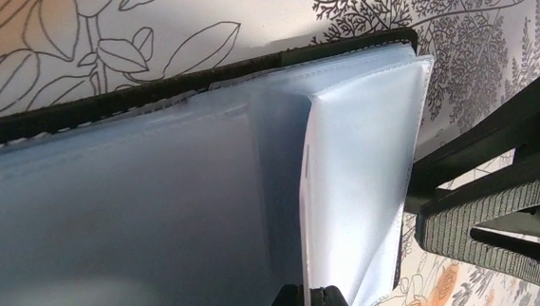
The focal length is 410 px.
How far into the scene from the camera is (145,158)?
0.078 meters

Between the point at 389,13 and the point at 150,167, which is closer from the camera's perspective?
the point at 150,167

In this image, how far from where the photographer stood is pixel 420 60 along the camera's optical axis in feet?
0.421

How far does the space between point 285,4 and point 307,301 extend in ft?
0.218

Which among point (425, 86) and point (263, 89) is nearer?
point (263, 89)

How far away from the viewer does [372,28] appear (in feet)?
0.395

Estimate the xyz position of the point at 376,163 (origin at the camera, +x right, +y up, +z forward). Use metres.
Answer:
(0.033, -0.003, 0.123)

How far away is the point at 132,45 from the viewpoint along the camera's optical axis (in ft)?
0.250

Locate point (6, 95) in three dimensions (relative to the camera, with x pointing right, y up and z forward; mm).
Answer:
(-40, 9, 66)

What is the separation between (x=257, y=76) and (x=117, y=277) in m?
0.051

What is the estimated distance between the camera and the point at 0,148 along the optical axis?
0.216 feet

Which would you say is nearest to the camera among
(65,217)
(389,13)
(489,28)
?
(65,217)

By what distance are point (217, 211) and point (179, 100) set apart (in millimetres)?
26

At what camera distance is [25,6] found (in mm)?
64

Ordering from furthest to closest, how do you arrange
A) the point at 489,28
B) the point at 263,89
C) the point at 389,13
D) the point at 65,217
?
1. the point at 489,28
2. the point at 389,13
3. the point at 263,89
4. the point at 65,217

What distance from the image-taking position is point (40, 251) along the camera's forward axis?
0.229 ft

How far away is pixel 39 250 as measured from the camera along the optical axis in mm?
70

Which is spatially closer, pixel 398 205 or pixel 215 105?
pixel 215 105

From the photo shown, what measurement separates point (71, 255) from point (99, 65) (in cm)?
3.3

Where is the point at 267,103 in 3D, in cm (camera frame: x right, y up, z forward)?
(0.0, 1.1, 9.4)

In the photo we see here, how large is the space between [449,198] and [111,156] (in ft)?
0.319

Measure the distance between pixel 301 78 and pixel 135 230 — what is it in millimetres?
50

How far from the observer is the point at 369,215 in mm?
128
